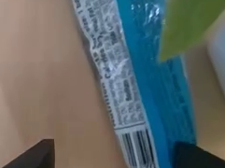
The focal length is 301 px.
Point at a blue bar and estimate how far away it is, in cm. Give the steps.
Location: (135, 90)
Opposite edges: (108, 110), (189, 82)
Size in the image = √((189 - 108)² + (110 - 82)²) = 86 px
True size ≈ 3.0 cm
Distance = focal length × true size / size in the image = 301 × 3.0 / 86 = 10.5 cm
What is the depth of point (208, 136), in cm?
13.0
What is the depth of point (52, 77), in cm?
11.9
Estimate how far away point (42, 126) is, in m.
0.119
